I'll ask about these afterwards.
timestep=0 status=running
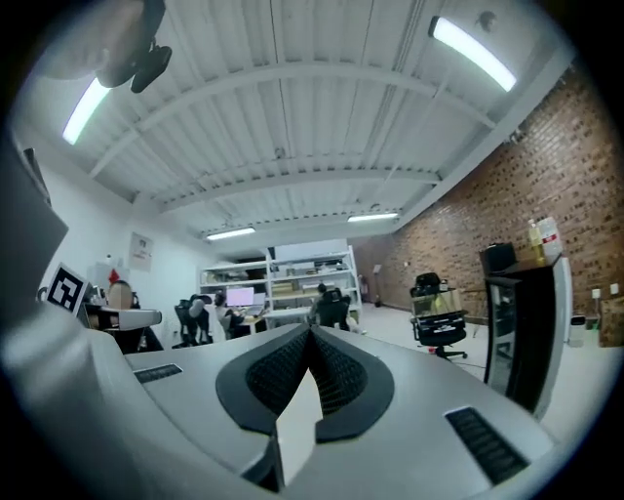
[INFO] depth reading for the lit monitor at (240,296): 3.87 m
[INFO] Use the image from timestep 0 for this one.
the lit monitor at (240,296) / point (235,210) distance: 2.48 m
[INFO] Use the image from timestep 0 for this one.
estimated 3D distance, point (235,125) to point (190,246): 4.53 m
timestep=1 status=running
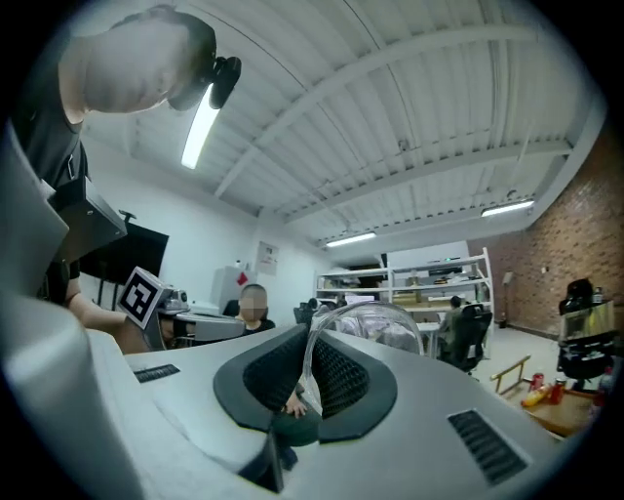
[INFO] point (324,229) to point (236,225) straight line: 2.76 m
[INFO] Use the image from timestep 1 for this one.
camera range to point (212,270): 2.91 m
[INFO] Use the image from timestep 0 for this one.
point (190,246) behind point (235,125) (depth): 2.85 m
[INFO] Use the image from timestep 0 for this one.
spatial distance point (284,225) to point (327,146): 3.13 m
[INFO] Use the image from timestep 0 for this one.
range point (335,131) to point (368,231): 4.24 m
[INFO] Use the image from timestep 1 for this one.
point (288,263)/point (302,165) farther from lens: Point (288,263)
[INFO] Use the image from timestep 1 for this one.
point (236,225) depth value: 3.55 m
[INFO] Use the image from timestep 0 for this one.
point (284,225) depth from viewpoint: 4.97 m
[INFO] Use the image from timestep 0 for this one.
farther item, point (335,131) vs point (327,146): Point (327,146)
